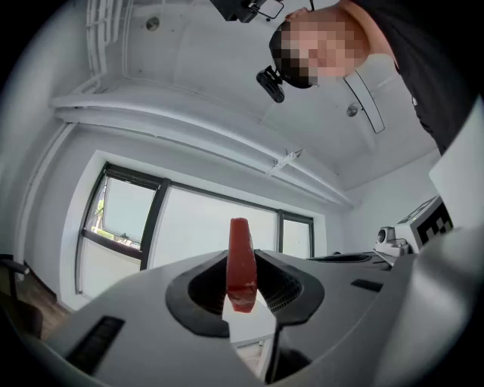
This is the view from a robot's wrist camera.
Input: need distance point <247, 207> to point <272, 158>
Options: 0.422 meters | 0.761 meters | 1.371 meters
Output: 0.761 meters
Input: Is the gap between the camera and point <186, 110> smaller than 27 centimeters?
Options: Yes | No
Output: No
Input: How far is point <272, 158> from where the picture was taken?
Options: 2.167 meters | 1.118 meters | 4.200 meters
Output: 1.118 meters
